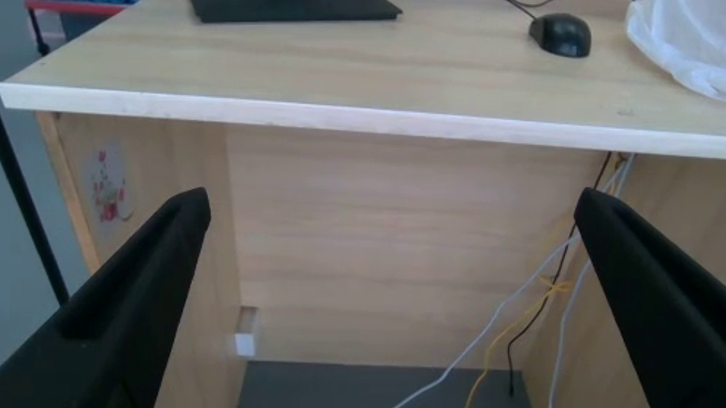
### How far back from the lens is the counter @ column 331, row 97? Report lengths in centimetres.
34.5

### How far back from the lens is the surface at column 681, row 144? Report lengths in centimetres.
35.2

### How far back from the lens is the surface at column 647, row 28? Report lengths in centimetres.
48.4

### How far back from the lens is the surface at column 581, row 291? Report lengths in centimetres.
100.1

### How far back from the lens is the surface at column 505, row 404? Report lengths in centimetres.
119.5

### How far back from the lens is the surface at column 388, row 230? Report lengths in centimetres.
100.7

